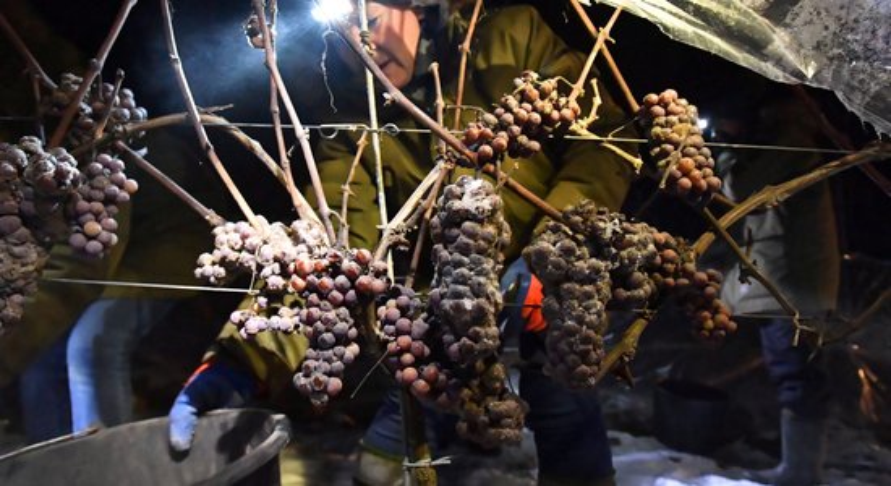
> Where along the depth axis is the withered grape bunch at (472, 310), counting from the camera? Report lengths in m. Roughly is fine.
0.75 m
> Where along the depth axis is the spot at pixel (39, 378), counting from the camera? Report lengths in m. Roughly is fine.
1.02 m
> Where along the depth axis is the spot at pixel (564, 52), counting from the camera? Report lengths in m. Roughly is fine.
0.93 m
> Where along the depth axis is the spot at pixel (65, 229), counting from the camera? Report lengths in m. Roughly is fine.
0.78 m
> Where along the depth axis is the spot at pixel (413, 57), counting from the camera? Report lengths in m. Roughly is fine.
0.90 m
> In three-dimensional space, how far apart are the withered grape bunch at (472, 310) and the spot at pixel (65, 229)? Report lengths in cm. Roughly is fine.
29 cm
